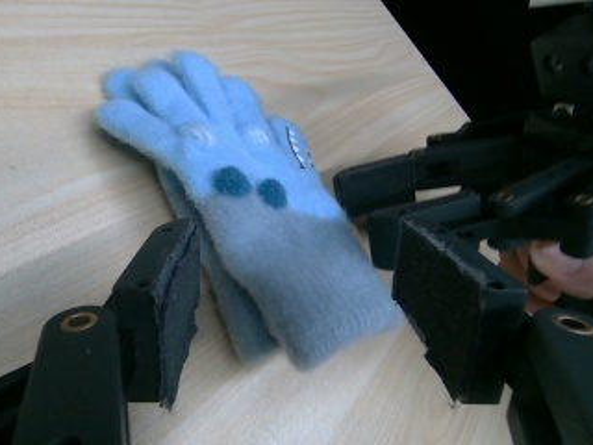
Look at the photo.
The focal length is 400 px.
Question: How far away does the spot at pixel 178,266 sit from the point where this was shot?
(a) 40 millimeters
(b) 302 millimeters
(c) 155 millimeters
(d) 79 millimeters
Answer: d

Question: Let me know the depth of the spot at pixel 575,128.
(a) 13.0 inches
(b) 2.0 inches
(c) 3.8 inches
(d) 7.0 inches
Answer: d

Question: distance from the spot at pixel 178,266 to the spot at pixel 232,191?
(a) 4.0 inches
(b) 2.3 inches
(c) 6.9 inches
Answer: b

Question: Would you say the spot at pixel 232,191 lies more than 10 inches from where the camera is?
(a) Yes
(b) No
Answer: b

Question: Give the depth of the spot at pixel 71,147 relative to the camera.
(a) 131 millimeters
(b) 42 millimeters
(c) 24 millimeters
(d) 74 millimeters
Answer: a

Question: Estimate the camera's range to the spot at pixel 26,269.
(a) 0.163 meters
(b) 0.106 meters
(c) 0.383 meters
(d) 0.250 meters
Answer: b

